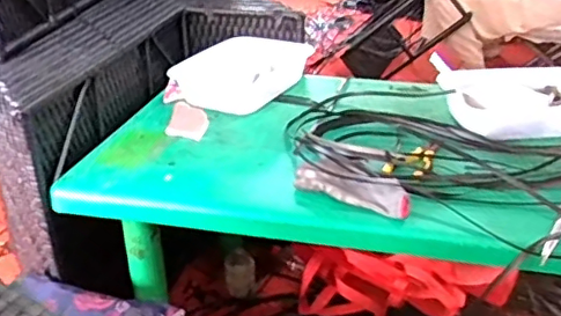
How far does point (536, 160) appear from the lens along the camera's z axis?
1.027 m

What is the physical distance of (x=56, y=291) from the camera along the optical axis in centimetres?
109.2

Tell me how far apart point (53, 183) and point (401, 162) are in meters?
0.552

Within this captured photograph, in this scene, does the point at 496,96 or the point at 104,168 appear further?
the point at 496,96

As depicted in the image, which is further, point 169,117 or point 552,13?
point 552,13

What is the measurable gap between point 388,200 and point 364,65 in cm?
189.4

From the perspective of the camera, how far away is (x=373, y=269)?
1309mm

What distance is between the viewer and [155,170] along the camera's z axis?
1.064 metres

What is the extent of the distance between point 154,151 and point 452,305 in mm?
648

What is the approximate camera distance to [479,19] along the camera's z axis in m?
2.365

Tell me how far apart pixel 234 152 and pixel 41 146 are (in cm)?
30.7

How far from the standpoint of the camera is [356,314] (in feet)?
4.352

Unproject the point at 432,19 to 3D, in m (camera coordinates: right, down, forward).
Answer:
(0.568, -0.520, 2.410)

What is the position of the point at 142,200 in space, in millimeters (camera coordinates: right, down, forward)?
(-210, 65, 999)

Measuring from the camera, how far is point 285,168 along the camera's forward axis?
41.20 inches

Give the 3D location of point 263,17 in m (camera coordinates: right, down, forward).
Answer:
(-0.038, -0.307, 1.422)

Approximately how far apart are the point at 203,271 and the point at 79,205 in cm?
55.1

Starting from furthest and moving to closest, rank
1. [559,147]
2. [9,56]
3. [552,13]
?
[552,13], [9,56], [559,147]

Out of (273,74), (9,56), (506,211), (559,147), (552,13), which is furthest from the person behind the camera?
(552,13)

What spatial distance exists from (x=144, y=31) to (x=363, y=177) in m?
0.572

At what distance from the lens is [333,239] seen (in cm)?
93.1

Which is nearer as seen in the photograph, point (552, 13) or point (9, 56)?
point (9, 56)

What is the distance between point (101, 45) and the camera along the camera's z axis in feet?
4.020
